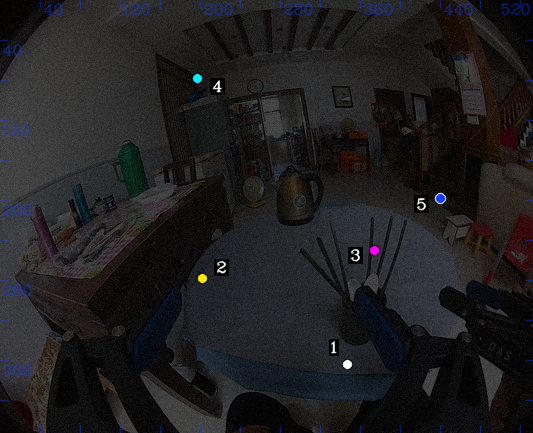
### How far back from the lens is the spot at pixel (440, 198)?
About 201.5 cm

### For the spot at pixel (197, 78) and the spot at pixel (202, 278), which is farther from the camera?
The spot at pixel (197, 78)

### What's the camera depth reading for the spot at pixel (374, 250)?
About 58.3 cm

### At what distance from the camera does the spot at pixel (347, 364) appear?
About 28.8 cm

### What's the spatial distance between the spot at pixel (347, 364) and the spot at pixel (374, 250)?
About 39.7 cm

